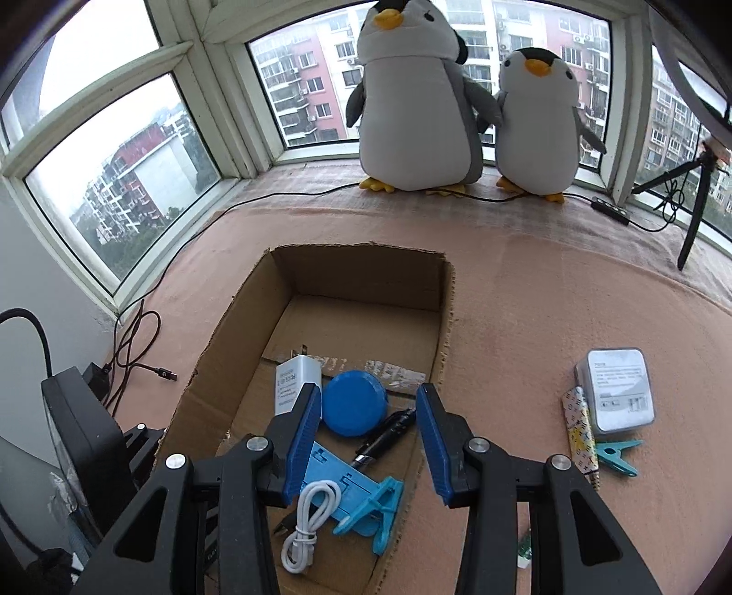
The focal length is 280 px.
Depth of the spot at pixel 204,390 from the viewer? (Unit: inches) Answer in a sentence.
=> The range from the camera to the spot at pixel 204,390 is 7.6 inches.
How far is the spot at pixel 344,125 from me, looking through this camera? (Unit: inches) Answer in a sentence.
=> From the viewpoint of this photo, the spot at pixel 344,125 is 18.0 inches away.
Need depth of the spot at pixel 476,311 from the camera. (Unit: inches) Answer in a sentence.
=> The spot at pixel 476,311 is at a depth of 9.4 inches.
nearer the camera? the spot at pixel 291,402 or the spot at pixel 295,96
Answer in a sentence.
=> Between the spot at pixel 291,402 and the spot at pixel 295,96, the one more in the foreground is the spot at pixel 291,402.
